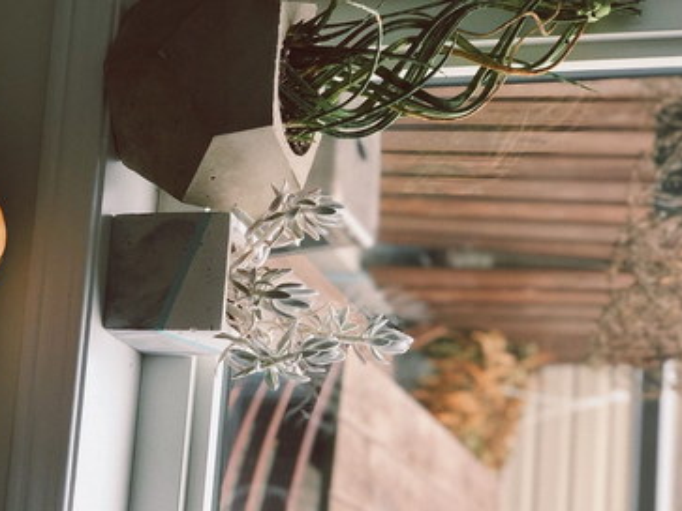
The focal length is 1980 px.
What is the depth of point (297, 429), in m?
1.299
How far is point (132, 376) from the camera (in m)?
1.257
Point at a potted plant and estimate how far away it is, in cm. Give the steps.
Position in the image: (243, 290)
Edges: (111, 260), (408, 339)
Size in pixels = sqrt((408 - 111)**2 + (339 - 260)**2) = 307 px
True size ~ 17.9 cm
Depth = focal length * true size / size in pixels = 1980 * 17.9 / 307 = 115.4 cm
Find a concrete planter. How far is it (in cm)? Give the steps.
Position in the image: (170, 280)
Edges: (156, 352), (183, 213)
Size in pixels = sqrt((183 - 156)**2 + (352 - 213)**2) = 142 px
True size ~ 8.5 cm
Depth = focal length * true size / size in pixels = 1980 * 8.5 / 142 = 118.5 cm
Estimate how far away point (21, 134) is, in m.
1.243
